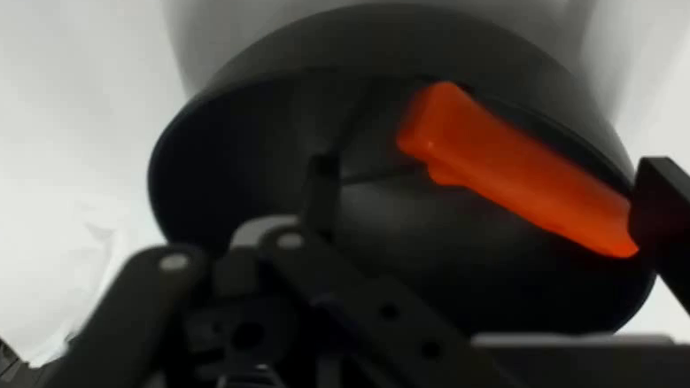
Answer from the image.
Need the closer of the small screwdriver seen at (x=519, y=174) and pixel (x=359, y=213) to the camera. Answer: It's the small screwdriver seen at (x=519, y=174).
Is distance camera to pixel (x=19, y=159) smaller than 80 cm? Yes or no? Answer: Yes
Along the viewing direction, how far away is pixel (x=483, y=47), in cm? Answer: I'd estimate 18.1 cm.
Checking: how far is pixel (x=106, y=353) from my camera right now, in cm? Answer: That's 9.3 cm.
